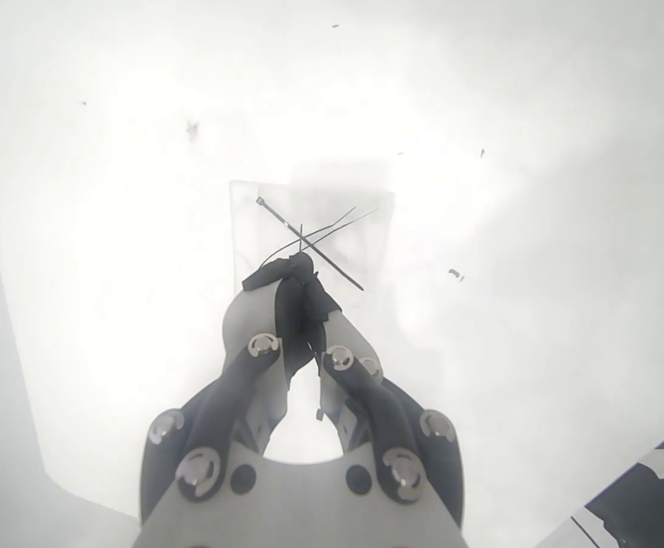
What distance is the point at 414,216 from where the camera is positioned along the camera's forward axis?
191 mm

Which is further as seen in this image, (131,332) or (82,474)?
(82,474)

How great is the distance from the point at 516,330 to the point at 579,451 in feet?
0.427

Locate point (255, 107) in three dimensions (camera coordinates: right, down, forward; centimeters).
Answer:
(-5.1, -10.7, 17.6)

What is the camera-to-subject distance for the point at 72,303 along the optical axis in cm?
23.5

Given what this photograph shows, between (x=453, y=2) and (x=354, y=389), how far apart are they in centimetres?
20.1

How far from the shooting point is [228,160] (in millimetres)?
187

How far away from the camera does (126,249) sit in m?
0.213

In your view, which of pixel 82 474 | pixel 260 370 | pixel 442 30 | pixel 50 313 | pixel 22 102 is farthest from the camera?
pixel 82 474

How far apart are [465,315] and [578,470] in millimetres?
180

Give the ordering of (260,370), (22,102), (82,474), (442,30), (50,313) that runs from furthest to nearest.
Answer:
(82,474) → (50,313) → (22,102) → (442,30) → (260,370)

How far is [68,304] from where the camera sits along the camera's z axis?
0.236 metres

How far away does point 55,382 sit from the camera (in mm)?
272

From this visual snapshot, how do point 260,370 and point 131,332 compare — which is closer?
point 260,370

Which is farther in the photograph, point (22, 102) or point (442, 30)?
point (22, 102)

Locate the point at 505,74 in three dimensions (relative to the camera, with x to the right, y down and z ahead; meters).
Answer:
(0.094, -0.108, 0.165)

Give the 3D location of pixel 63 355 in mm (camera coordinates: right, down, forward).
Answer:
(-292, 89, 258)

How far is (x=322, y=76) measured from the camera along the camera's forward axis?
17.0 cm

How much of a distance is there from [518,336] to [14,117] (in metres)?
0.412

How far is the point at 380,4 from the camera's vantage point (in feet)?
0.519

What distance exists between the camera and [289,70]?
0.169 metres

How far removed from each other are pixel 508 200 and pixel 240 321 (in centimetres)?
18.0
